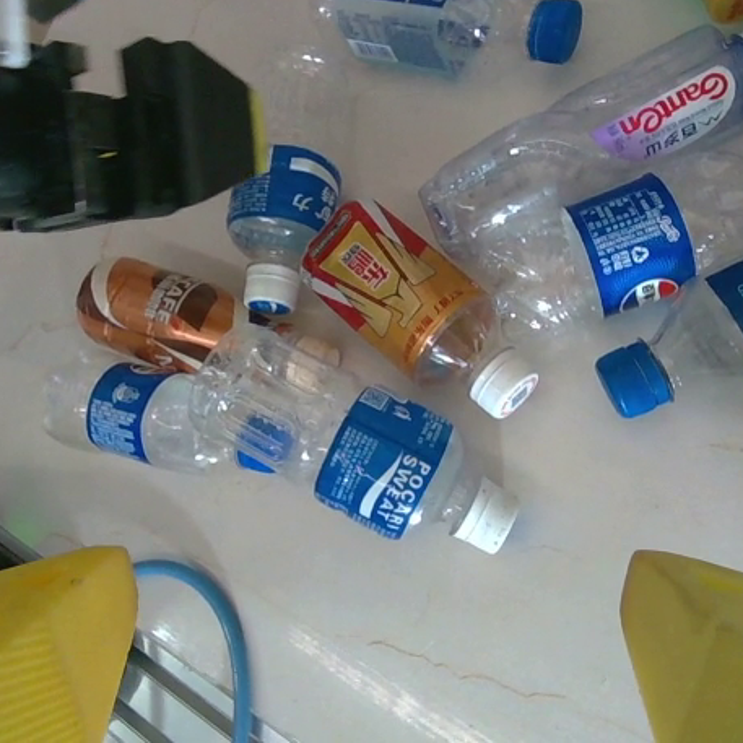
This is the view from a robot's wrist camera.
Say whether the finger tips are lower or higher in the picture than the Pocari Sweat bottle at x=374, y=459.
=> Lower.
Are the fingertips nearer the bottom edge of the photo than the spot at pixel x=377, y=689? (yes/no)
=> No.
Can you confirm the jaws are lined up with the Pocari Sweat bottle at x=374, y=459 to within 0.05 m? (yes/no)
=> No.
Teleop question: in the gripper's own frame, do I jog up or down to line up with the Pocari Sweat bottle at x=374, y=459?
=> Down.
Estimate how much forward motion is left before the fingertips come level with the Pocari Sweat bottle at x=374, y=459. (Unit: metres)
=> Around 0.161 m.
